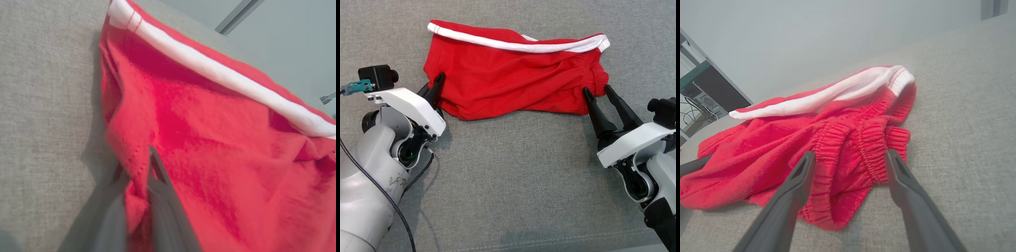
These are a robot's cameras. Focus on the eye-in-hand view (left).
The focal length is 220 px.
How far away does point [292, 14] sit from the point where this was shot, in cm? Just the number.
68.8
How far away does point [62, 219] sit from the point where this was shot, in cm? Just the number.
7.9
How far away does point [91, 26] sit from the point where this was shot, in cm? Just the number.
14.1
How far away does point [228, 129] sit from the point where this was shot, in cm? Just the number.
12.6
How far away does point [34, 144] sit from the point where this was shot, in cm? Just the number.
8.4
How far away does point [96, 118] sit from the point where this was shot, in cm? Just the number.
10.9
